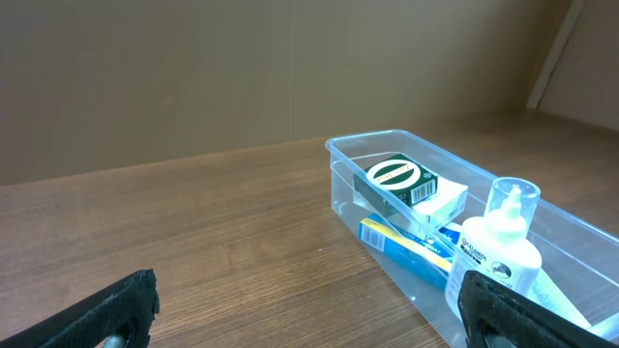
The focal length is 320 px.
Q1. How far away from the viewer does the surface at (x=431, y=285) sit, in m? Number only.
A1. 0.322

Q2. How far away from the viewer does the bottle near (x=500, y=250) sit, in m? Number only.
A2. 0.230

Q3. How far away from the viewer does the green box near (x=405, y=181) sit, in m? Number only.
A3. 0.323

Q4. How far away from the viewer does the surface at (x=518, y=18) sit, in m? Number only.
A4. 0.759

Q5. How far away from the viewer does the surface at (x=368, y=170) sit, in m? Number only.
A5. 0.353

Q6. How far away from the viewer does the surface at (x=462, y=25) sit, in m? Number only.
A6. 0.704

